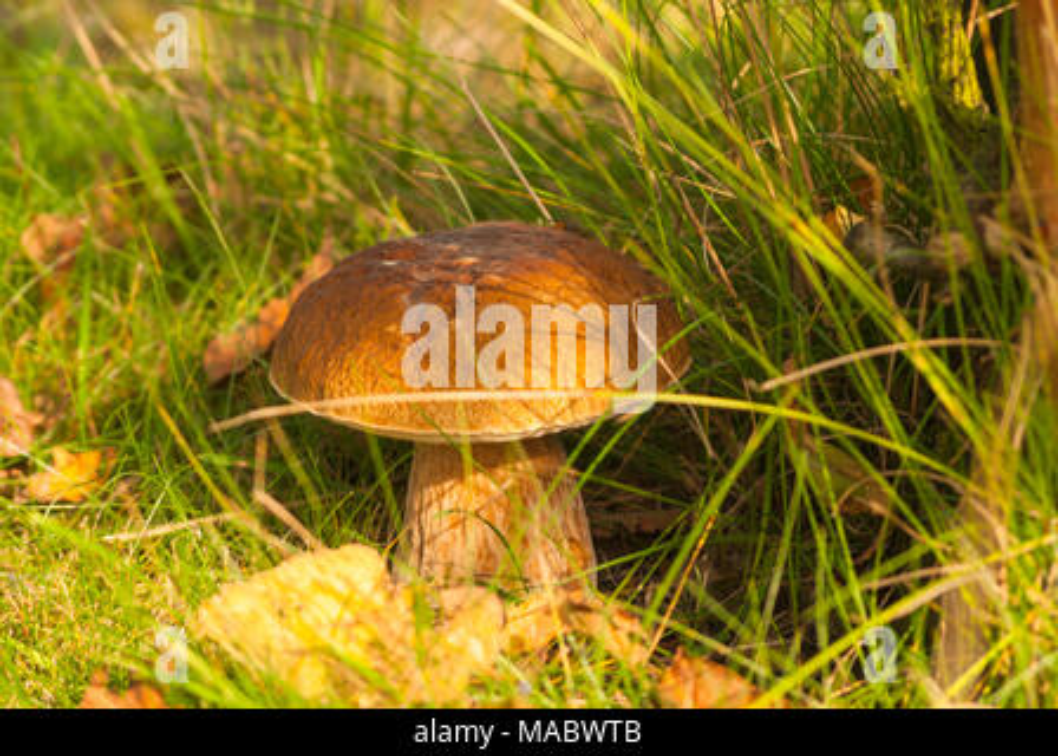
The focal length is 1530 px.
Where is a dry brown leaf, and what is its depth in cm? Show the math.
Location: (353, 631)
Edges: (199, 610), (497, 653)
Apparent size = √((497 − 199)² + (653 − 610)²) = 301 px
Actual size ≈ 8.0 cm
Depth = focal length × actual size ÷ apparent size = 1530 × 8.0 ÷ 301 = 40.7 cm
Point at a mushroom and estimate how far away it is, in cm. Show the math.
Location: (485, 383)
Edges: (371, 251), (593, 577)
Apparent size = √((593 − 371)² + (577 − 251)²) = 394 px
Actual size ≈ 11.2 cm
Depth = focal length × actual size ÷ apparent size = 1530 × 11.2 ÷ 394 = 43.5 cm
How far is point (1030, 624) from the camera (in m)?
0.386
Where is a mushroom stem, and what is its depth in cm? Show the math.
Location: (497, 513)
Edges: (409, 499), (589, 530)
Apparent size = √((589 − 409)² + (530 − 499)²) = 183 px
Actual size ≈ 5.7 cm
Depth = focal length × actual size ÷ apparent size = 1530 × 5.7 ÷ 183 = 47.7 cm
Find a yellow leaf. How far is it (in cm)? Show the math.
Location: (69, 476)
Edges: (24, 492), (109, 457)
Apparent size = √((109 − 24)² + (492 − 457)²) = 92 px
Actual size ≈ 3.2 cm
Depth = focal length × actual size ÷ apparent size = 1530 × 3.2 ÷ 92 = 53.2 cm
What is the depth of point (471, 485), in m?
0.475
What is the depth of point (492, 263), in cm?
44.1
